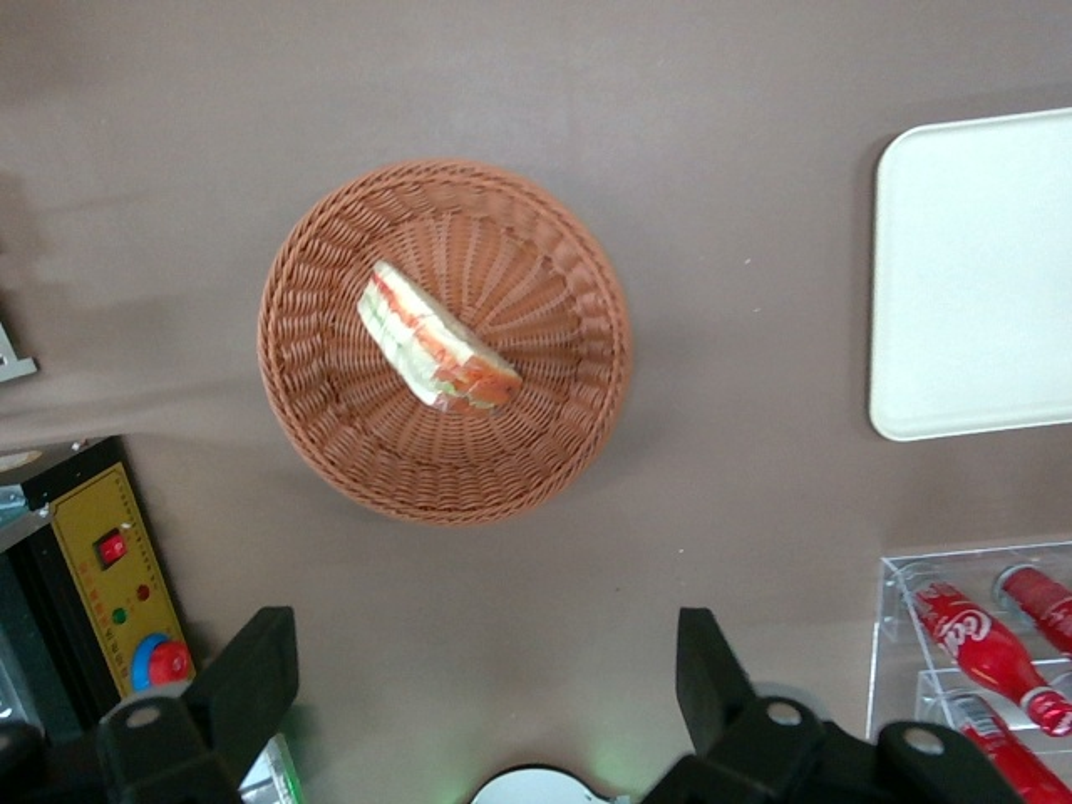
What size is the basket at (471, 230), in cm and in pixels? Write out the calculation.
Physical span ~ 29.0 cm
Edge pixels: (258, 343), (630, 343)
Span in pixels = 630 - 258 = 372 px
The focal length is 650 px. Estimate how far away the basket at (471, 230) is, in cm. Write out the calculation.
Distance from the camera = focal length * physical span / span in pixels = 650 * 29.0 / 372 = 50.7 cm
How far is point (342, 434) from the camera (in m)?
0.559
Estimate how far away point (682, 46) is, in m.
0.497
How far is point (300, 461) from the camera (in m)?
0.595
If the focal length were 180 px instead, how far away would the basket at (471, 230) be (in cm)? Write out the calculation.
Distance from the camera = focal length * physical span / span in pixels = 180 * 29.0 / 372 = 14.0 cm
